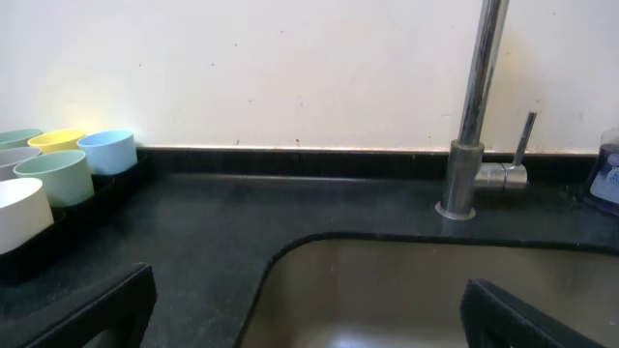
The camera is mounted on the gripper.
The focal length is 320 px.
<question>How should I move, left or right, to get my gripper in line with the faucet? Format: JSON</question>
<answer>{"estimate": "right"}</answer>
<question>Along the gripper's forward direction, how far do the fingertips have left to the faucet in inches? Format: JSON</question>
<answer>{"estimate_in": 10.5}</answer>
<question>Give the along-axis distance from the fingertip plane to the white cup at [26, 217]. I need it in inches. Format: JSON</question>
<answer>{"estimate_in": 7.6}</answer>
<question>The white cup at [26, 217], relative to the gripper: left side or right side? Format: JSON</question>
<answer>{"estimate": "left"}</answer>
